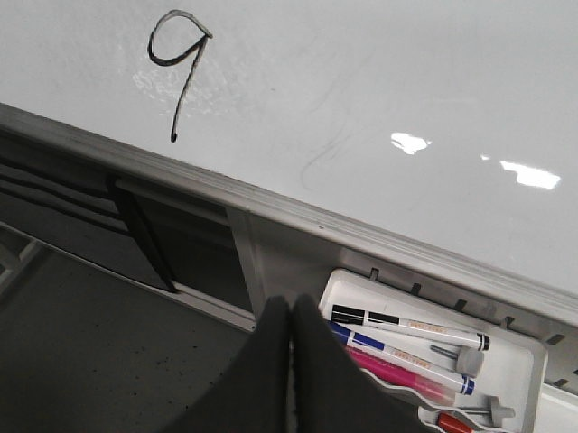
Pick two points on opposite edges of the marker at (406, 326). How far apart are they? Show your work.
Actual size ≈ 14.4 cm
Edge pixels: (331, 312), (490, 343)
Size in pixels = √((490 - 331)² + (343 - 312)²) = 162 px
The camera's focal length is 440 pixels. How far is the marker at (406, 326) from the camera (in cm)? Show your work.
Depth = focal length × actual size / size in pixels = 440 × 14.4 / 162 = 39.1 cm
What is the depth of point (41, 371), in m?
1.099
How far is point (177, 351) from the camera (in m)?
1.113
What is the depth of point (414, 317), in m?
0.418
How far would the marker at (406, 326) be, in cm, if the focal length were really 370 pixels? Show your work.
Depth = focal length × actual size / size in pixels = 370 × 14.4 / 162 = 32.9 cm
